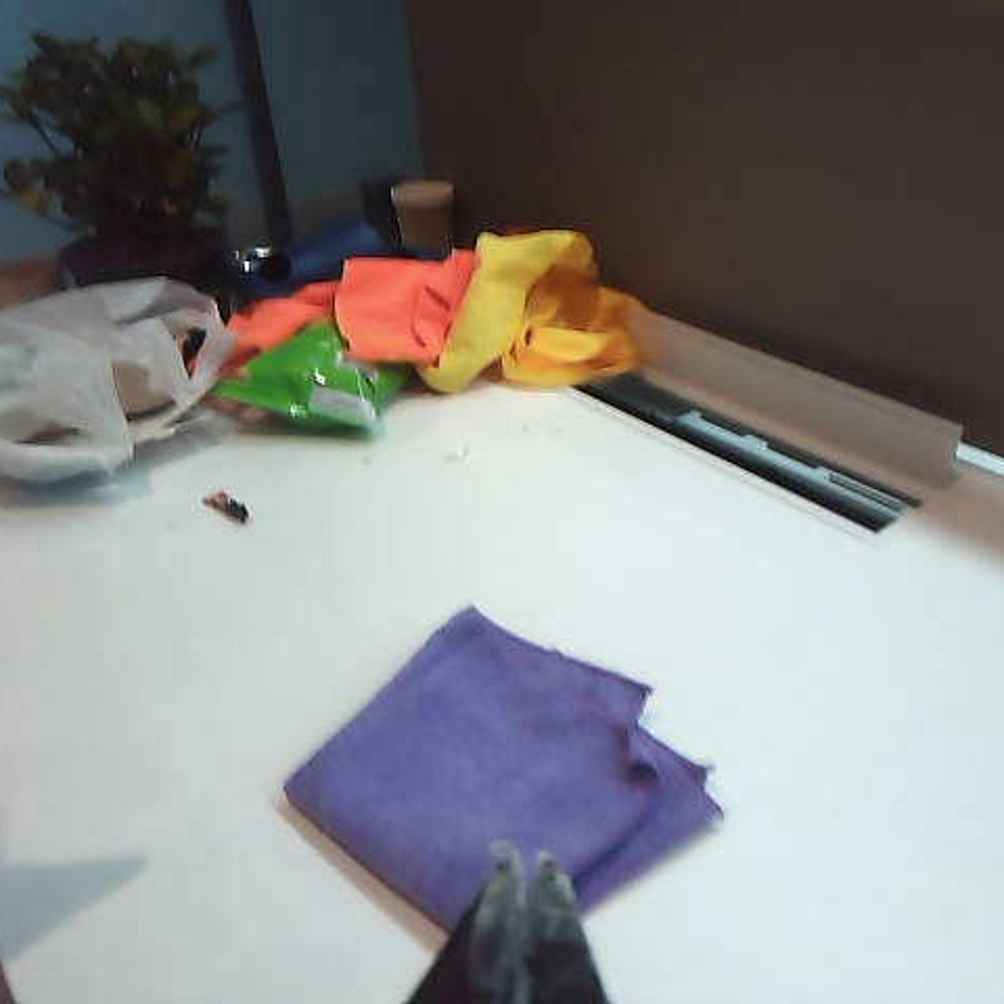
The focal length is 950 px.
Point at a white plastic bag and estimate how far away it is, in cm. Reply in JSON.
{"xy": [65, 375], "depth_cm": 70.7}
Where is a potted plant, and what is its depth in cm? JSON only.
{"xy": [118, 157], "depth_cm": 84.0}
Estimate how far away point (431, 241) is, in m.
1.130
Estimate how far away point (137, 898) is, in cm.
43.8
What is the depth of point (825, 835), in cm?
46.9
